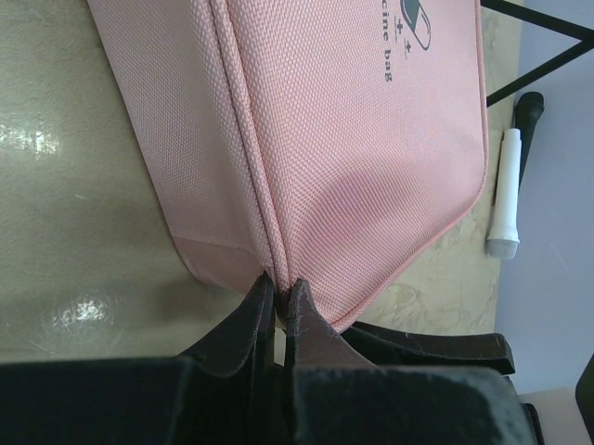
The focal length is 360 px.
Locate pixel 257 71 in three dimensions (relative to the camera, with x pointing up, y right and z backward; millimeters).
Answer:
(47, -14, -111)

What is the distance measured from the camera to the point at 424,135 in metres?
0.193

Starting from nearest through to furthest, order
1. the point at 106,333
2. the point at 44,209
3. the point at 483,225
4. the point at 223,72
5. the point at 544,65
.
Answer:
1. the point at 223,72
2. the point at 44,209
3. the point at 106,333
4. the point at 544,65
5. the point at 483,225

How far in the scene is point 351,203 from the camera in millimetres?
150

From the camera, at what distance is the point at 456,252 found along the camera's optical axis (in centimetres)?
52.5

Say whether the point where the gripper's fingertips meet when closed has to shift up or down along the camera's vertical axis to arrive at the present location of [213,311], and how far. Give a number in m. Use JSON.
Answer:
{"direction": "down", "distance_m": 0.027}

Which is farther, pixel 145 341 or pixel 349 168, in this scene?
pixel 145 341

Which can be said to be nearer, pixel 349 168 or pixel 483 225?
pixel 349 168

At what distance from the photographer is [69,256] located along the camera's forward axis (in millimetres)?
160

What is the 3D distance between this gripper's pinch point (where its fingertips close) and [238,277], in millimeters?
25

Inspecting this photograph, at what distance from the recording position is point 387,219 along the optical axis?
0.563 ft

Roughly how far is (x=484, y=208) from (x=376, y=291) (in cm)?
52.6

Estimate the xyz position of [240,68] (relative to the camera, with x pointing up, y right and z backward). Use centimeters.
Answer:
(4.8, -1.9, -10.9)

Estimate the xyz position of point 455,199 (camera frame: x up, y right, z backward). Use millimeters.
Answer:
(17, 98, -232)

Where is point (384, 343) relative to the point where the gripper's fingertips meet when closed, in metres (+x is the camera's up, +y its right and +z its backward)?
(-0.036, 0.050, -0.037)

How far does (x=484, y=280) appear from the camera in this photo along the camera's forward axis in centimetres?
64.1

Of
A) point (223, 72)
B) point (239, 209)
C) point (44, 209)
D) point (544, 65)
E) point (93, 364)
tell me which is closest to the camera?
point (93, 364)

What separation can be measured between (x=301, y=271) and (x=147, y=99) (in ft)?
0.307

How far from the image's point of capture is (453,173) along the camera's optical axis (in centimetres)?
22.7

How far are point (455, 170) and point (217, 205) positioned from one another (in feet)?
0.516

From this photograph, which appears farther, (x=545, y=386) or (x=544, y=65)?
(x=545, y=386)

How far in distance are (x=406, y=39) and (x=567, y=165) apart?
0.668 m

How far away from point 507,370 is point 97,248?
8.00 inches

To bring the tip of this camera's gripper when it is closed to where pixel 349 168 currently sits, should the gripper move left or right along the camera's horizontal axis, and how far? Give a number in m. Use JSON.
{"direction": "right", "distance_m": 0.027}

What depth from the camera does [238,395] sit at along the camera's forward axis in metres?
0.045

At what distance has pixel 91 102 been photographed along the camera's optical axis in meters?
0.162

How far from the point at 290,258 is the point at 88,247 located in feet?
0.332
